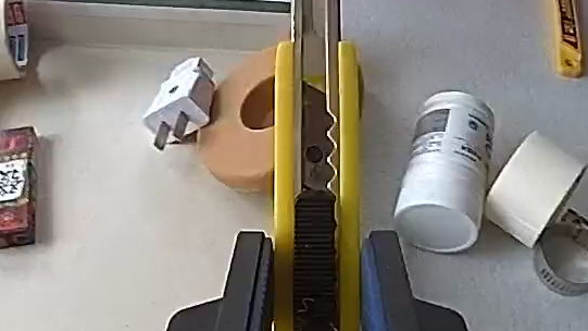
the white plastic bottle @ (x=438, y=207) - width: 4 centimetres
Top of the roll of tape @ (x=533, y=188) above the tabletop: 5 centimetres
